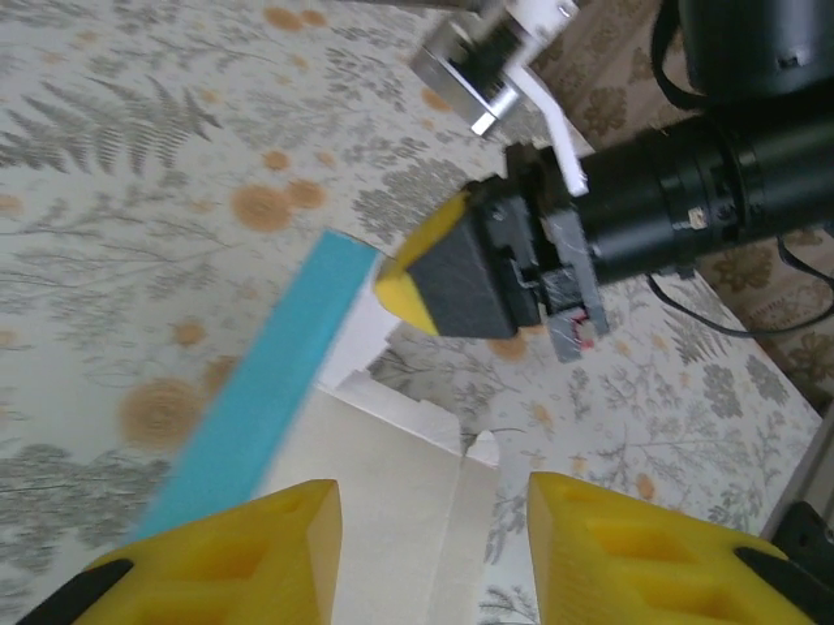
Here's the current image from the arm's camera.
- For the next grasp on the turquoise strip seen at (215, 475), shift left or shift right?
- left
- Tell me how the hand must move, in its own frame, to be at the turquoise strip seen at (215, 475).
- left by 5.9 cm, down by 2.9 cm and forward by 3.6 cm
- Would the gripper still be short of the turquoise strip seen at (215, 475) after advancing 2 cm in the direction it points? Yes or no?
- yes
